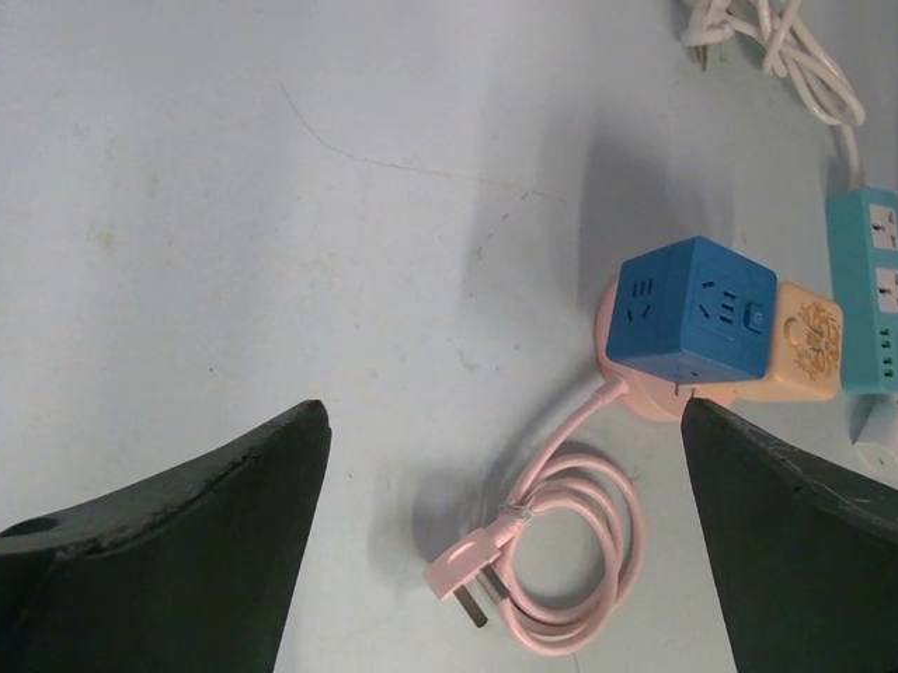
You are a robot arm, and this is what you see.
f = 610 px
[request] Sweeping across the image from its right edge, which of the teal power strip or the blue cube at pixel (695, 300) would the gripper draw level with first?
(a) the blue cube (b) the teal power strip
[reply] b
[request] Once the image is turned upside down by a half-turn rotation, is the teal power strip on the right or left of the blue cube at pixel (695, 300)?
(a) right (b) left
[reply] b
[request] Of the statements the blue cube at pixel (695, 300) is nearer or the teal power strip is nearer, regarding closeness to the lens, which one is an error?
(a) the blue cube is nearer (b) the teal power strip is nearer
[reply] b
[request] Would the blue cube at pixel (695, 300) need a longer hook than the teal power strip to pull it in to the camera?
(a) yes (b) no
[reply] b
